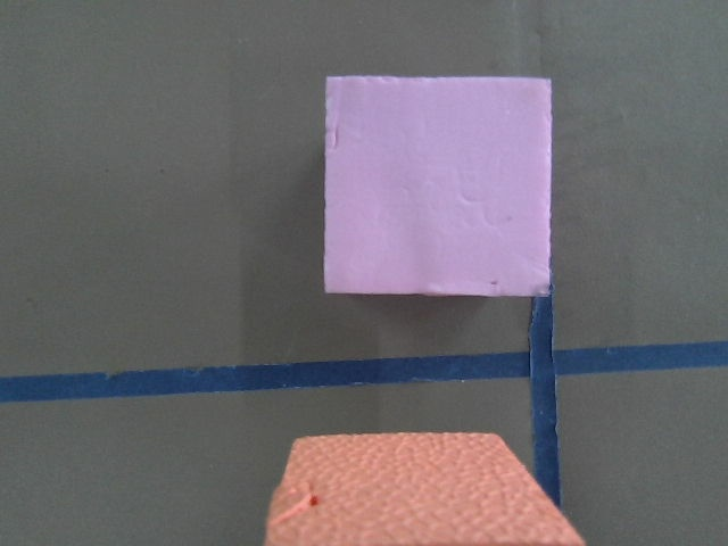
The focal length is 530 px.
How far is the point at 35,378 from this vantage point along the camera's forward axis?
7.91 inches

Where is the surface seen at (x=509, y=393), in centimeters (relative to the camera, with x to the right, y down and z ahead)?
(5.6, 4.6, 20.5)

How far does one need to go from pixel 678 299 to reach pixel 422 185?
128mm

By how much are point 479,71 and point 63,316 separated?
0.186 meters

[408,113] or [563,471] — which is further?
[563,471]

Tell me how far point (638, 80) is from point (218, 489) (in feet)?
0.746

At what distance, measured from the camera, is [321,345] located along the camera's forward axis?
0.668 ft

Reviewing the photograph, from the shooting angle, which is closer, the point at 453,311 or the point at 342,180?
the point at 342,180

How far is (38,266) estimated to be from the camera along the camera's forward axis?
0.201 m

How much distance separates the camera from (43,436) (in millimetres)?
201

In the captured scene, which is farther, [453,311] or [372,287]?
[453,311]

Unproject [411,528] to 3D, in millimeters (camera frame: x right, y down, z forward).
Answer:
(7, 39, 82)

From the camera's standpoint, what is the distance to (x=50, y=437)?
0.660 ft

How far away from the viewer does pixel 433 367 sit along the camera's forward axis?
20.4cm

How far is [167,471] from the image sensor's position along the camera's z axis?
0.203 m

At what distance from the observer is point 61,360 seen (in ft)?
0.660

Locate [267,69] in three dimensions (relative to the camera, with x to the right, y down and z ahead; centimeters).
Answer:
(-3.7, -7.9, 20.3)

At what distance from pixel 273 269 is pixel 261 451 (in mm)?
70

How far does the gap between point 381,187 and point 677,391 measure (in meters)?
0.150

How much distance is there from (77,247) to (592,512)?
22.4 centimetres

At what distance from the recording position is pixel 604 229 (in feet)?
0.674
